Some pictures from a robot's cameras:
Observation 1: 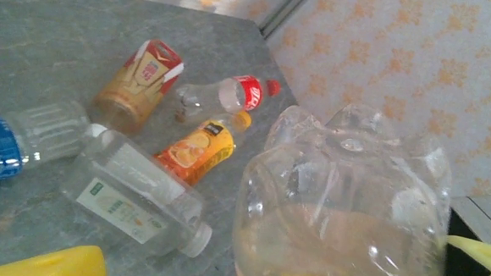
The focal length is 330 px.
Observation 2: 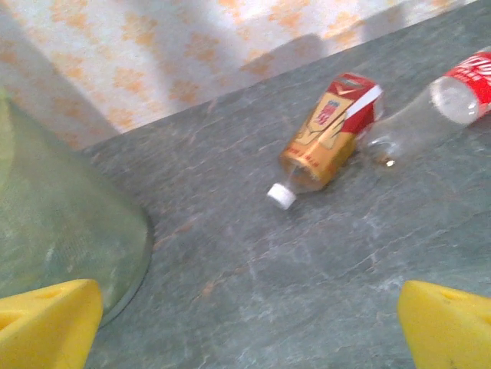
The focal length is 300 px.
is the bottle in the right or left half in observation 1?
left

